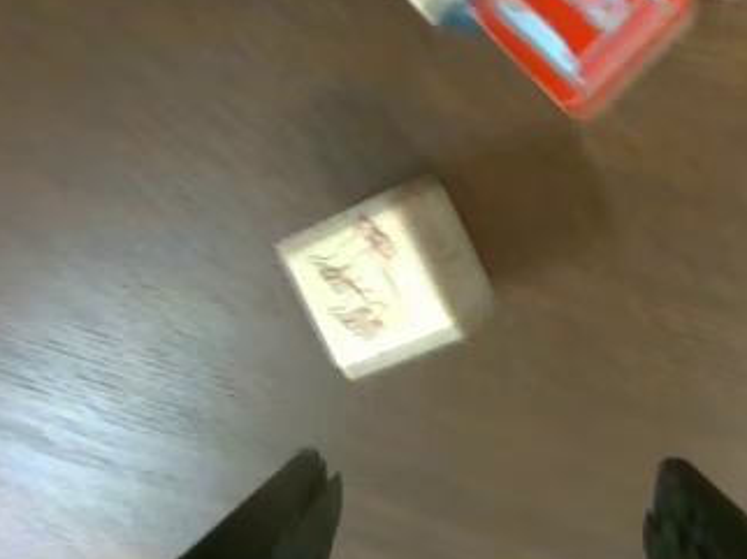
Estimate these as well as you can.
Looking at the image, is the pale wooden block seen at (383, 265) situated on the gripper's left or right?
left
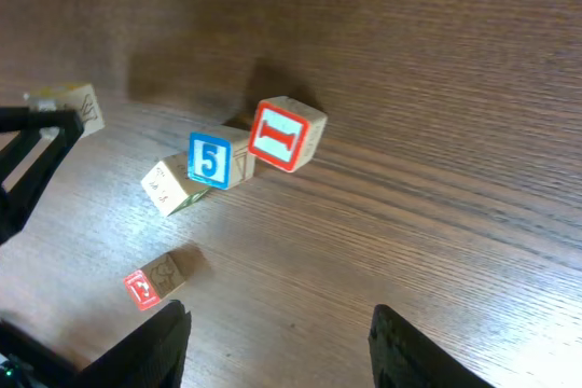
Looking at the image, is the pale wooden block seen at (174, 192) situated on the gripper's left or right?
left
